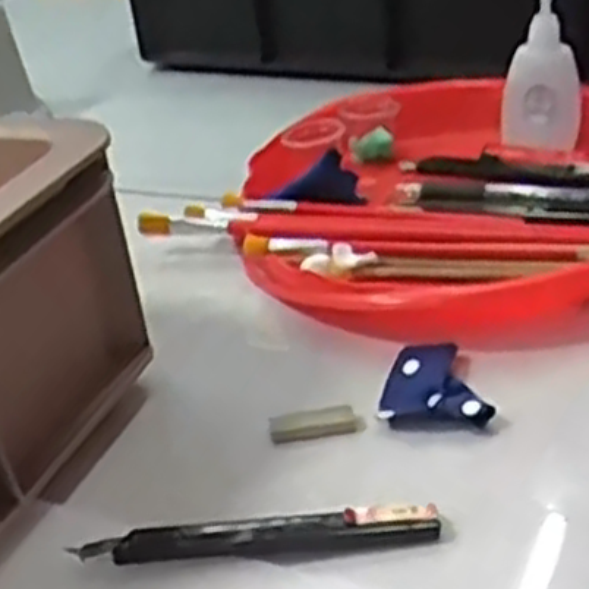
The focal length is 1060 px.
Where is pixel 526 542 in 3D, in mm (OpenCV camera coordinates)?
(85, 91, 392)

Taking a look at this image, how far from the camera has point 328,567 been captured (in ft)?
1.25

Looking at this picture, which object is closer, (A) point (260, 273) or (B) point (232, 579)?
(B) point (232, 579)

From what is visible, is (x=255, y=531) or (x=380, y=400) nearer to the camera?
(x=255, y=531)

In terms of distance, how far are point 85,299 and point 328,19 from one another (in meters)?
0.39

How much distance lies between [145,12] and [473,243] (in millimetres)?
417

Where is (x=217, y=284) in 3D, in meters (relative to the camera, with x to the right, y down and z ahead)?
(-0.043, -0.005, 0.588)

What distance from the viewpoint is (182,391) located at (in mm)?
486

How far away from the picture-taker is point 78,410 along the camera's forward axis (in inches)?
18.27

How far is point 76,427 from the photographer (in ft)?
1.52

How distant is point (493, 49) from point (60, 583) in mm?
486

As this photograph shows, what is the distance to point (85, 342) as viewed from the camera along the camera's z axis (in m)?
0.47

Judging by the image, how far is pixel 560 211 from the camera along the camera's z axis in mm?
573

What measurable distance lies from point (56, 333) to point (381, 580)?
173 mm

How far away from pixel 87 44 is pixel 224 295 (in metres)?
0.40

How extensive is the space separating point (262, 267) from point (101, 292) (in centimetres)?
11.3

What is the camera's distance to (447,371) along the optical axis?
18.75 inches

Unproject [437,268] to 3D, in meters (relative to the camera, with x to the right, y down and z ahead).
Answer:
(0.072, -0.013, 0.544)

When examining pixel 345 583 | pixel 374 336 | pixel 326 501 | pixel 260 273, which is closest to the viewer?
pixel 345 583

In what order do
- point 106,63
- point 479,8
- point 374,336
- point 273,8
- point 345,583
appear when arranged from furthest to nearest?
1. point 106,63
2. point 273,8
3. point 479,8
4. point 374,336
5. point 345,583

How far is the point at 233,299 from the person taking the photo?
22.78 inches

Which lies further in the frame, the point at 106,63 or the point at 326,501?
the point at 106,63

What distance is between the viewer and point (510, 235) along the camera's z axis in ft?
1.83
